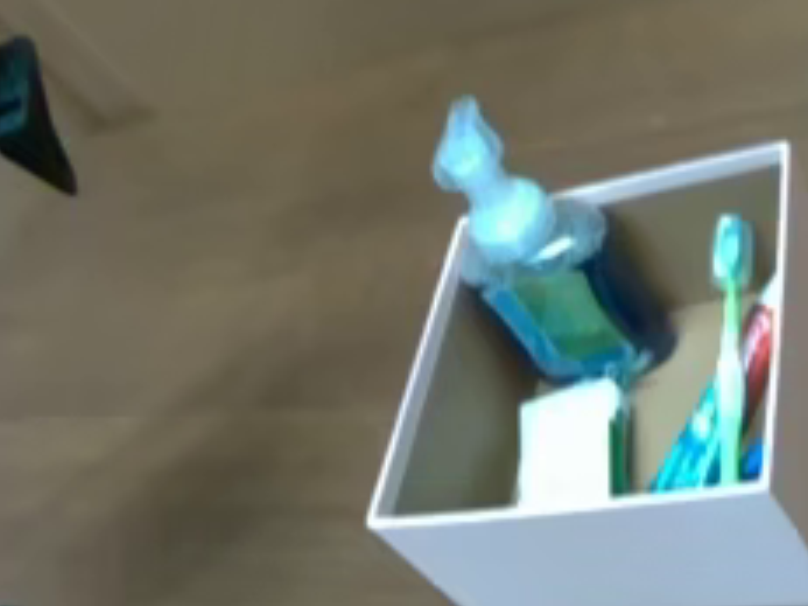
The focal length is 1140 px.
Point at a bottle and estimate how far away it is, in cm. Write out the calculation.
Pixel: (568, 299)
Opposite edges: (485, 293), (589, 205)
Size in the image = √((589 − 485)² + (293 − 205)²) = 136 px
Real size ≈ 6.9 cm
Distance from the camera = focal length × real size / size in the image = 1140 × 6.9 / 136 = 57.8 cm
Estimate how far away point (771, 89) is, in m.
0.74
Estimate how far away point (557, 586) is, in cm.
50.7
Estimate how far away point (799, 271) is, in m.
0.51
